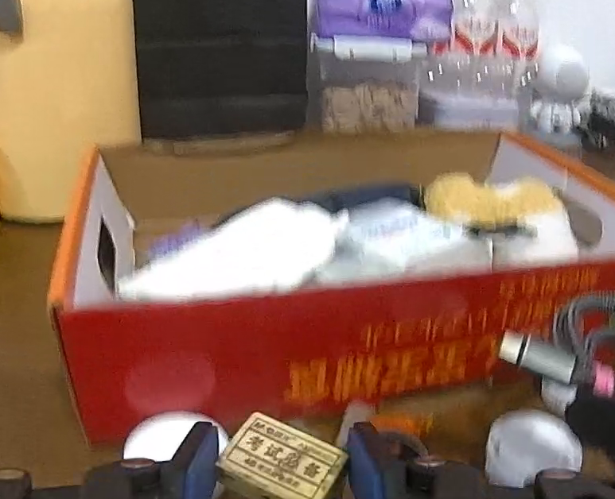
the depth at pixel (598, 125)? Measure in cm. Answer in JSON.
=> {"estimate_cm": 74.9}
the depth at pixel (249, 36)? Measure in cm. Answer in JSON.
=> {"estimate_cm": 56.7}
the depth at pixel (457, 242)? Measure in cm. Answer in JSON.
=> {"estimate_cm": 30.4}
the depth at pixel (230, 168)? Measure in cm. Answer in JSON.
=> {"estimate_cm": 42.8}
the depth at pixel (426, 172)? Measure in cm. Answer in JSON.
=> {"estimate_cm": 47.1}
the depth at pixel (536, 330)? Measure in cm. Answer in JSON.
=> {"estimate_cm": 26.5}
